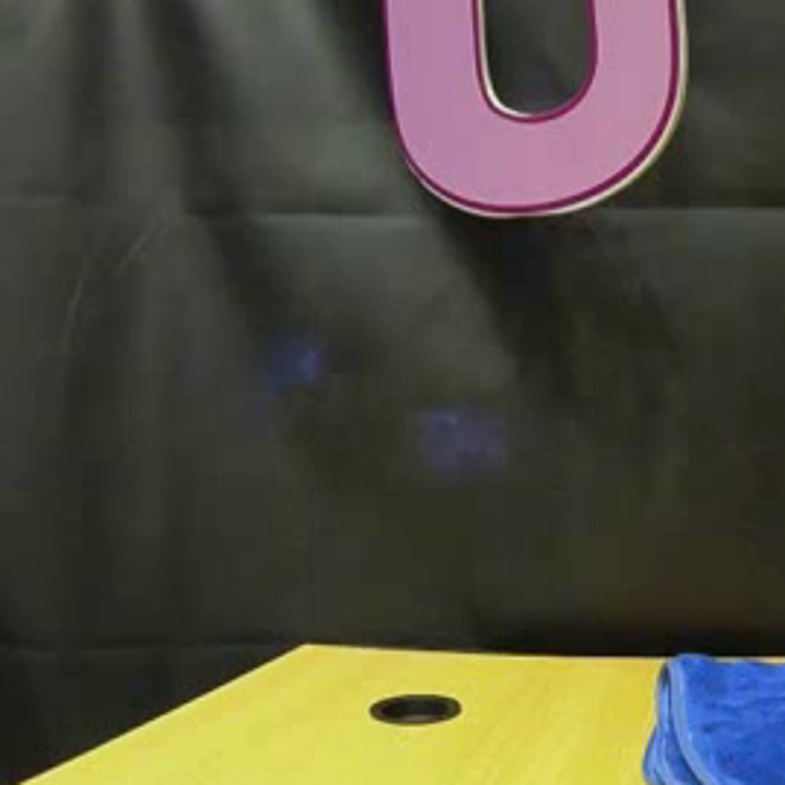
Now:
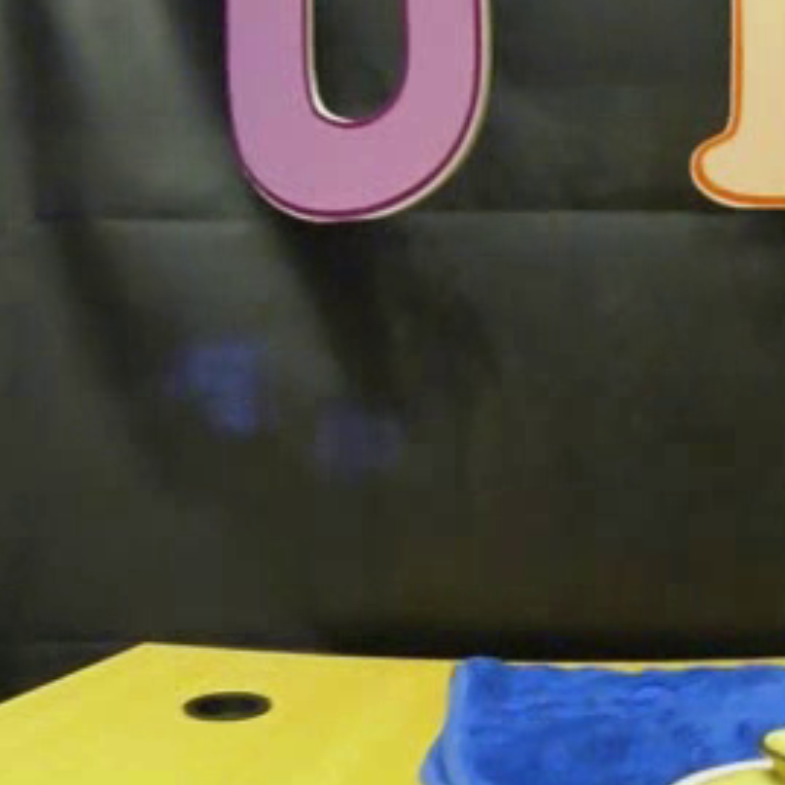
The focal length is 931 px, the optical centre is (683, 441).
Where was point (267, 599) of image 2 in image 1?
[434, 598]
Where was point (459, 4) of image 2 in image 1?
[651, 0]
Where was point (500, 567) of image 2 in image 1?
[684, 564]
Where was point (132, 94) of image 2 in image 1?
[284, 87]
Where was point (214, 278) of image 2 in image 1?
[380, 274]
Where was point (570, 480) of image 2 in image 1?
[759, 476]
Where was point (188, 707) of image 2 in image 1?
[373, 712]
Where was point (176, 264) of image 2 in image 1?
[339, 259]
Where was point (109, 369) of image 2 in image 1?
[271, 364]
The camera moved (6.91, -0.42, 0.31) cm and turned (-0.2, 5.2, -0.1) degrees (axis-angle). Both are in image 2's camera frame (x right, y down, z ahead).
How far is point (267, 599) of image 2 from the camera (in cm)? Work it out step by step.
Same point in image 1: (434, 598)
Lens distortion: too large to triangulate
Depth by eye ≈ 62.0 cm
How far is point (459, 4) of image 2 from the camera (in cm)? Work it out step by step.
Same point in image 1: (651, 0)
Lens distortion: too large to triangulate
Depth by eye ≈ 49.3 cm
